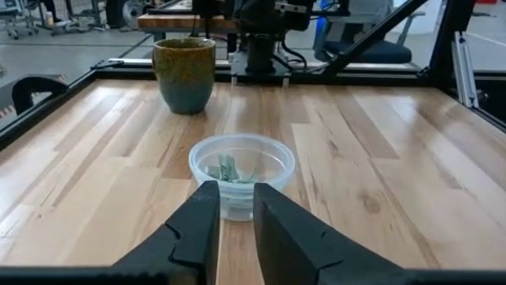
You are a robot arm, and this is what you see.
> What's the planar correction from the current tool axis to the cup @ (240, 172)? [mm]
Go 26mm to the right and 118mm down.
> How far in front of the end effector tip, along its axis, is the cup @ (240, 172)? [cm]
Approx. 27.2cm.
